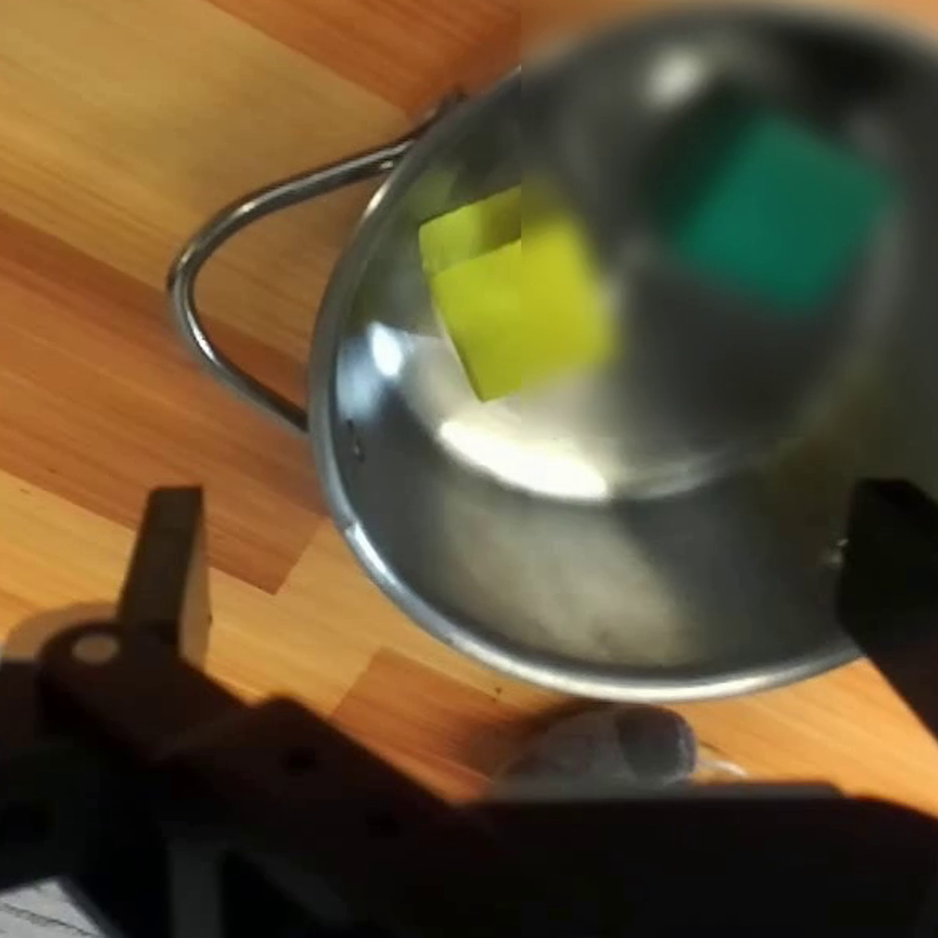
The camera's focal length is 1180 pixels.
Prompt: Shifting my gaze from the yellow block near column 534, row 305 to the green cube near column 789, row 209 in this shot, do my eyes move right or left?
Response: right

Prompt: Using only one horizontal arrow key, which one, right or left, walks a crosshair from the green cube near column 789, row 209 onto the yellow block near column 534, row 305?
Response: left

